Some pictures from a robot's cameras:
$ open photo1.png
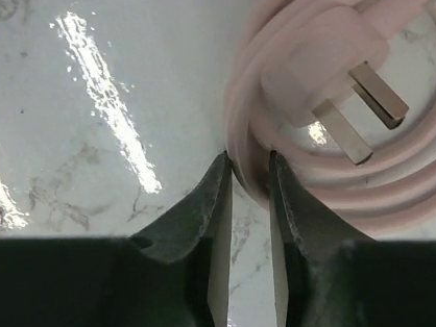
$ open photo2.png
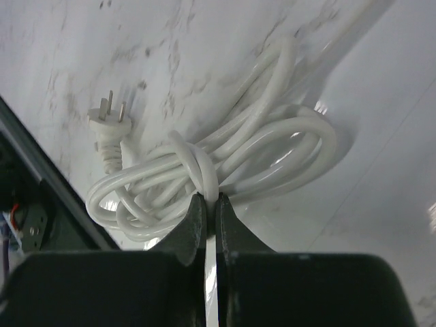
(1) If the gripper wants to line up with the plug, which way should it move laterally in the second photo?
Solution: left
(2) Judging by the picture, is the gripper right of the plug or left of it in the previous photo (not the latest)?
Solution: left
